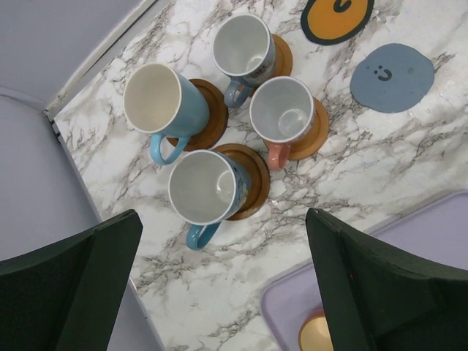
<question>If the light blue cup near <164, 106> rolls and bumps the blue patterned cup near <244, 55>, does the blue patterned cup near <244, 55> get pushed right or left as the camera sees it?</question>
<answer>Right.</answer>
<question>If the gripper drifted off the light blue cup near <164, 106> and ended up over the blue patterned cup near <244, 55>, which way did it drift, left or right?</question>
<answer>Right.</answer>
